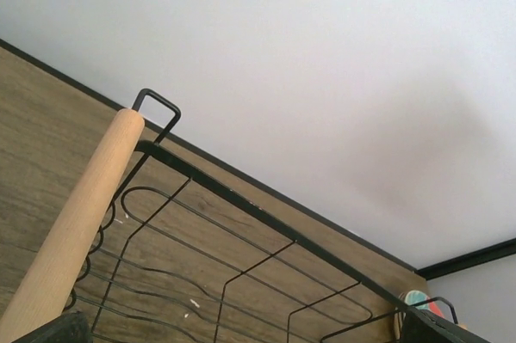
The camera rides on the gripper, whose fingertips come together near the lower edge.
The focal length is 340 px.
How far ahead of the fingertips, in the direction they point, is the wooden handle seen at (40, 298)? Answer: Still 3.1 centimetres.
Verify: TCP axis passes within 3 centimetres of the wooden handle. True or false? Answer: False
